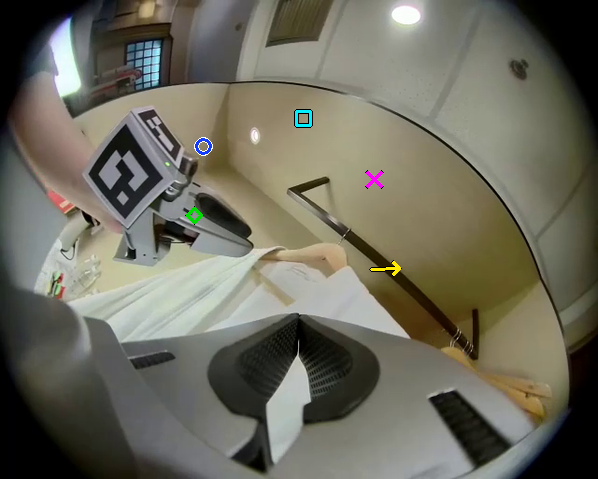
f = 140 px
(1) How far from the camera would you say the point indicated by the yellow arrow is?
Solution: Maybe 49.7 centimetres.
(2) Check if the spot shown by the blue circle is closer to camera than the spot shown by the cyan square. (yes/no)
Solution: No.
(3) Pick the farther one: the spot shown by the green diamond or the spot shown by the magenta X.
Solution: It would be the spot shown by the magenta X.
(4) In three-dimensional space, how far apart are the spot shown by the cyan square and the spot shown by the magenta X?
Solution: 35.9 centimetres
